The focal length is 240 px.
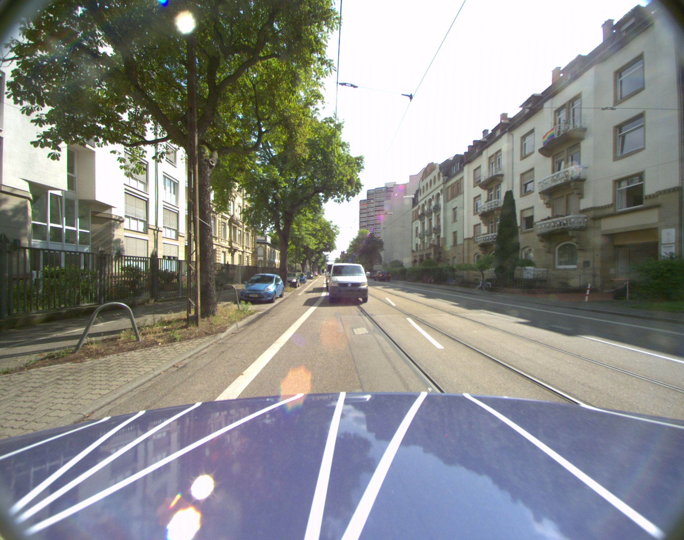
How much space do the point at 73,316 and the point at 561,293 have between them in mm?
24094

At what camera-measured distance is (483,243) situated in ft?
89.2

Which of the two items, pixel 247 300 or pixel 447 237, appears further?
pixel 447 237

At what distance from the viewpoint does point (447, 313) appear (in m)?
9.46

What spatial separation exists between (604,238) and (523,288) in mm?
5663

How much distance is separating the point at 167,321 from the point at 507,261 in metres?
20.0

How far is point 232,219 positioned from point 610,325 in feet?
119

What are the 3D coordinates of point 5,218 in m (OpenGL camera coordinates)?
(-14.21, 2.27, -10.10)

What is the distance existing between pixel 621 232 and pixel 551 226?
3.79 meters

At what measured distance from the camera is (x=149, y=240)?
18.3 metres

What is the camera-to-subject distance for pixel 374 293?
17.6 m

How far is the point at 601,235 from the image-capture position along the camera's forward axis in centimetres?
1596

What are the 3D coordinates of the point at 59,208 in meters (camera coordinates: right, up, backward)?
(-17.04, 3.84, -14.42)

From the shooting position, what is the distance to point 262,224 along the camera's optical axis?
19877mm

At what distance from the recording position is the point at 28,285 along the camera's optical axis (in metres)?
6.18

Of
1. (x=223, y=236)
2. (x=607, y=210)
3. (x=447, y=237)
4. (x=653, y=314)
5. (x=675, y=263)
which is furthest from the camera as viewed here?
(x=447, y=237)

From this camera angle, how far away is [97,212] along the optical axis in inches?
569

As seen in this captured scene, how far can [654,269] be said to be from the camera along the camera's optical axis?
12.0 m

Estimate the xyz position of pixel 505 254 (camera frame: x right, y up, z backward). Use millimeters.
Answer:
(11765, 1290, -17443)

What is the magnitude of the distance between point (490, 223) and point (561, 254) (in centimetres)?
879

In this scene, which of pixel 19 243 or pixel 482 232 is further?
pixel 482 232

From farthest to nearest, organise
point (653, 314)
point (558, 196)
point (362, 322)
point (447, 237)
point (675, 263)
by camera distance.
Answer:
point (447, 237) → point (558, 196) → point (675, 263) → point (653, 314) → point (362, 322)

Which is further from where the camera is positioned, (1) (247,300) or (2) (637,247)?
(2) (637,247)
